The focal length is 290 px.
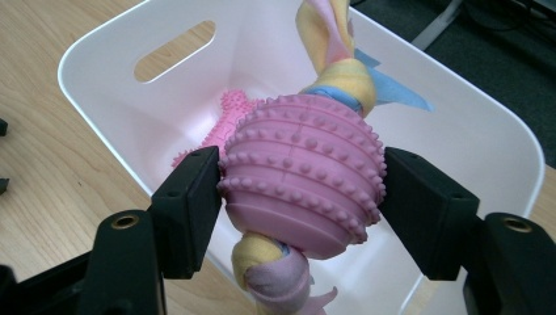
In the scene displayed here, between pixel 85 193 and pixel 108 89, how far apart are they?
0.134 meters

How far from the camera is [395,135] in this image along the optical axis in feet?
0.818

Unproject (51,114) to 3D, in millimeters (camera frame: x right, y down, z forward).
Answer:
(-255, -48, 319)

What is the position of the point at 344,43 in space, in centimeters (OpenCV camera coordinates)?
(2.3, -3.9, 9.7)

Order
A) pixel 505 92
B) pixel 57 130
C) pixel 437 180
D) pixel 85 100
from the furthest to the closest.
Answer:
pixel 505 92 → pixel 57 130 → pixel 85 100 → pixel 437 180

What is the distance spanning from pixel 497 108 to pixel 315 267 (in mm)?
189

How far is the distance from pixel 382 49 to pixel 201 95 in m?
0.181

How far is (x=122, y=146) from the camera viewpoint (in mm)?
222

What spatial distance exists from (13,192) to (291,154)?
0.335m

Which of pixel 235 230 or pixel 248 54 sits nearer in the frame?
pixel 235 230

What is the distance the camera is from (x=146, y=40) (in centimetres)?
20.9

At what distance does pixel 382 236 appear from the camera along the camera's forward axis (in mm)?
277

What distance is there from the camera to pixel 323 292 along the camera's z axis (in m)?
0.254

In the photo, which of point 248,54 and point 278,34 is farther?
point 248,54

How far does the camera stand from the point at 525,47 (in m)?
1.343

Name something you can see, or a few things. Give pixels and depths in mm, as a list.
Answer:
- studded pink ball (303,172): 75 mm

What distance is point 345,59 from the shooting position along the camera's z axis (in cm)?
9.8

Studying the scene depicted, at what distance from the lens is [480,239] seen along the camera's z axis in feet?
0.216
